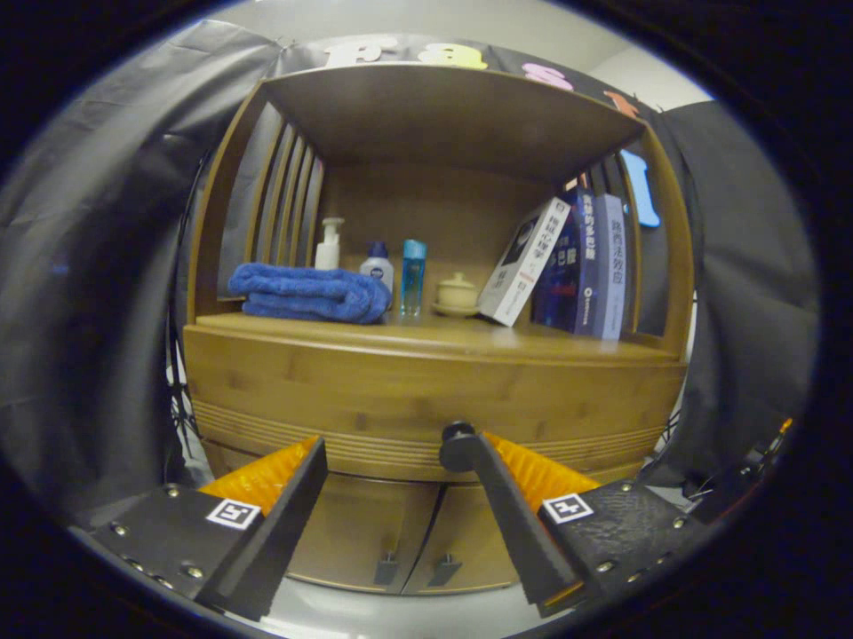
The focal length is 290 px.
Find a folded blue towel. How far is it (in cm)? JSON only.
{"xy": [311, 294], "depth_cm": 28.0}
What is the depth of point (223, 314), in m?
0.28
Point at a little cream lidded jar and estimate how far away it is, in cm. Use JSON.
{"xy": [458, 291], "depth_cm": 47.0}
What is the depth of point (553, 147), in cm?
37.6
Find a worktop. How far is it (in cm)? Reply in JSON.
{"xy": [438, 339], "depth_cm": 24.3}
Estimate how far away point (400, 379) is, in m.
0.22
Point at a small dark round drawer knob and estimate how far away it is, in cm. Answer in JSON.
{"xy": [457, 429], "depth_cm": 19.6}
